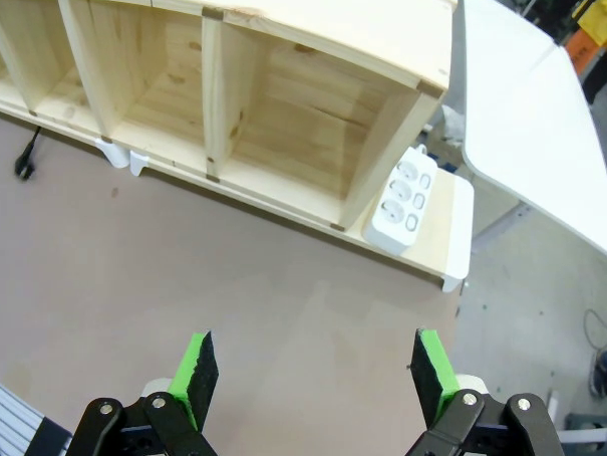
Question: Checking: how far is the power strip at [403, 204] from my camera right now? (Unit: m) Tell me briefly.
Answer: About 0.513 m from the camera.

Question: dist the power strip at [403, 204] to the point at [190, 334]? (Unit: m) Tell me briefly.
Answer: That's roughly 0.351 m.

Question: i need the depth for the point at [333, 229]
(Unit: m) Tell me briefly.
Answer: Its depth is about 0.505 m.

Question: Q: distance between the point at [359, 162] and the point at [333, 229]? (Unit: m) Tell me briefly.
Answer: Around 0.113 m.

Question: I'd like the distance from the camera to the point at [574, 275]. (Unit: m) Tell me briefly.
Answer: It's 1.879 m away.

Question: Which of the point at [359, 162] and the point at [527, 253] is at the front, depth-wise? Tell me briefly.
Answer: The point at [359, 162] is nearer the lens.

Question: What's the distance to the point at [190, 334] from the camera position? (Unit: m) Tell me briefly.
Answer: It's roughly 0.460 m from the lens.

Question: Which of the two, the point at [577, 79] or the point at [270, 11], is further from the camera? Tell me briefly.
Answer: The point at [577, 79], I'd say.

